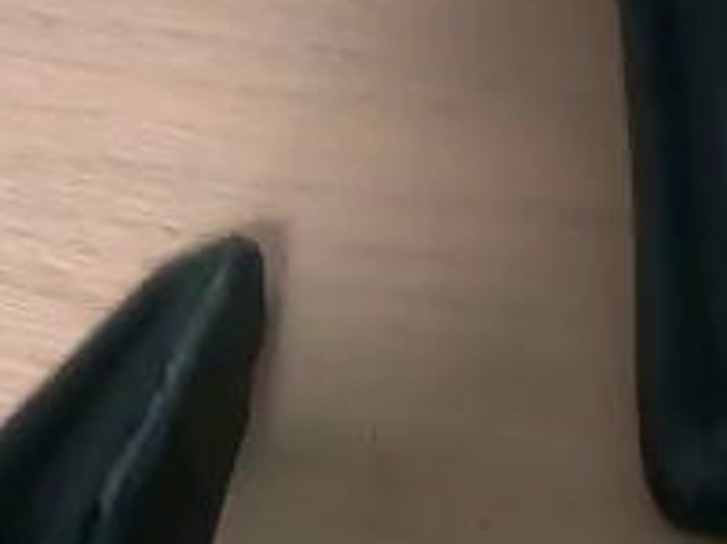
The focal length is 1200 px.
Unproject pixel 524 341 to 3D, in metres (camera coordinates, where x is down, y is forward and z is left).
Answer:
(0.008, 0.134, -0.018)

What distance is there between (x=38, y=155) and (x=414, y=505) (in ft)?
0.213

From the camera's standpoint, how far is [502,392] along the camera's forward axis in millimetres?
132

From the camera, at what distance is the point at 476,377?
13.3cm

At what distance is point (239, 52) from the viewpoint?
0.520 feet

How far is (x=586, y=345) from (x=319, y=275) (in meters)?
0.032

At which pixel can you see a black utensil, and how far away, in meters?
(714,89), 0.128 meters

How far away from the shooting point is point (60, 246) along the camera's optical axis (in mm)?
151

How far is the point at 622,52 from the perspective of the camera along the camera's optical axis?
0.136m

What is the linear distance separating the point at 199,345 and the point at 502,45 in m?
0.060

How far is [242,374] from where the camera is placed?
0.131 meters

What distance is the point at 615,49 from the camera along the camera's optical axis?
0.148m

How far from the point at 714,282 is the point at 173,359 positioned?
53 mm

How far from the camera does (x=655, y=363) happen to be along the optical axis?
0.121 metres

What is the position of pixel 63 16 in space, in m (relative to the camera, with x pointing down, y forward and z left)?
(-0.032, 0.165, 0.037)
